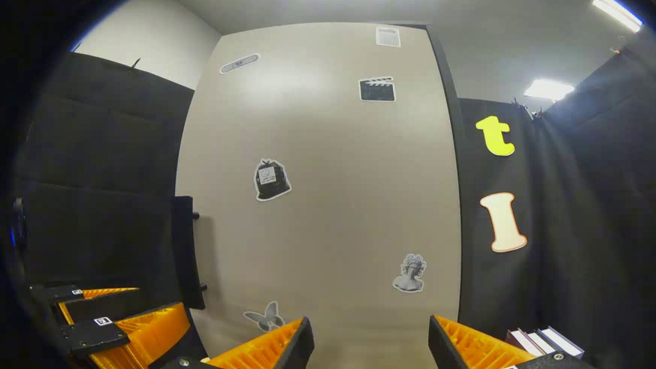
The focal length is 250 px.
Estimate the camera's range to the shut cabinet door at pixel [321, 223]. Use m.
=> Around 0.270 metres.
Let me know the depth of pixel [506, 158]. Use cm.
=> Around 92.3 centimetres.
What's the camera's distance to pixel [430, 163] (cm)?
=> Around 27.5 centimetres.
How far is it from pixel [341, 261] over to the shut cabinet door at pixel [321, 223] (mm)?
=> Around 55 millimetres.
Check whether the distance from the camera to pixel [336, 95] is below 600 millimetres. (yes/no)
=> Yes.
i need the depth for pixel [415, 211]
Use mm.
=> Around 264 millimetres.
